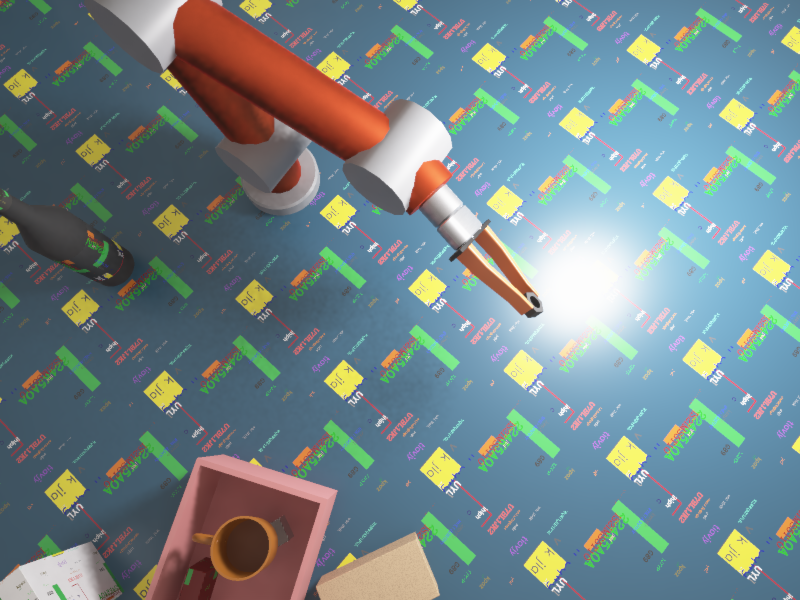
Which of the two, the surface at (166, 78) or the mug at (241, 547), is further from the camera? Tell me briefly.
The surface at (166, 78) is the farther one.
Please tell me the depth of the surface at (454, 229) as seen from the camera. In cm, please. Round it. Tell me briefly.
It's 74 centimetres away.
Find the depth of the bottle at (68, 240). In cm, please. Round it. Tell me briefly.
About 80 centimetres.
What's the depth to the box at (383, 575)? In cm, please. Round it. Tell me briefly.
Approximately 80 centimetres.
